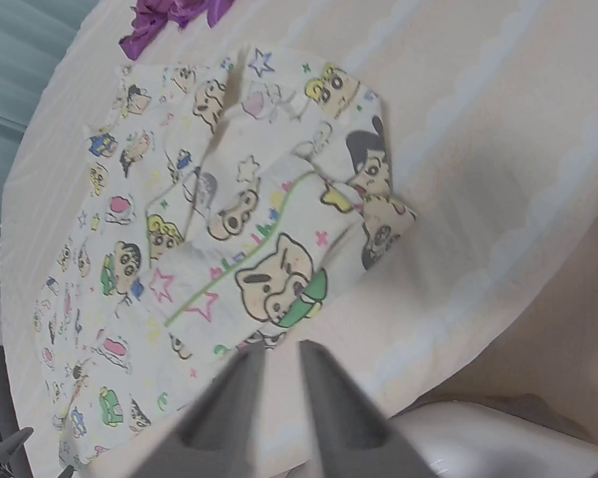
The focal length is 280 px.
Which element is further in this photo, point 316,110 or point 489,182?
point 316,110

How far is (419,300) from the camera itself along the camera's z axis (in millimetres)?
146

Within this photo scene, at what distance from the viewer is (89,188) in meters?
0.345

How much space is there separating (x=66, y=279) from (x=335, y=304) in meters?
0.425

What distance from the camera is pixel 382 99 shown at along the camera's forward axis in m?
0.164

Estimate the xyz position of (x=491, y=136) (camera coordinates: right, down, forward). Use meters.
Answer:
(0.109, -0.053, 0.133)

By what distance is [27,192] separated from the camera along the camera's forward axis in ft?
1.960

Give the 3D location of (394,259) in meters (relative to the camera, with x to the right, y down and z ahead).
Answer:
(0.053, 0.012, 0.154)

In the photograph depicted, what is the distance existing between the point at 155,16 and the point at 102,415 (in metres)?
0.545

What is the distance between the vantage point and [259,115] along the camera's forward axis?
211mm

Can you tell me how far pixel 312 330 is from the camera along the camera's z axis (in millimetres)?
169

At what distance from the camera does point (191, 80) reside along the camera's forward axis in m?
0.238

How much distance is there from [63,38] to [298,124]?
153.2 centimetres

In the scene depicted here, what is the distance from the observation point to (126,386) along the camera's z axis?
23.5 cm

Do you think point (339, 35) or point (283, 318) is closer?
point (283, 318)

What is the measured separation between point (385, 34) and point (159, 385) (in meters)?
0.330

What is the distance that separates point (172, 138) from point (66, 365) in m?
0.390

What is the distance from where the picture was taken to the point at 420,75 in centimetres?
15.4

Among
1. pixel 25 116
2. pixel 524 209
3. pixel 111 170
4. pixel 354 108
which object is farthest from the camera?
pixel 25 116

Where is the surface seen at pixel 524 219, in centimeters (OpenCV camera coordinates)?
(11.9, -0.7, 12.6)

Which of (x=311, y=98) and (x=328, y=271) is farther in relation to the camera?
(x=311, y=98)

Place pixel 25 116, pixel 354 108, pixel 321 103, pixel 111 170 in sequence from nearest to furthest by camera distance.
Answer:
pixel 354 108 < pixel 321 103 < pixel 111 170 < pixel 25 116

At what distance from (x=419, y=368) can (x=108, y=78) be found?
24.19 inches
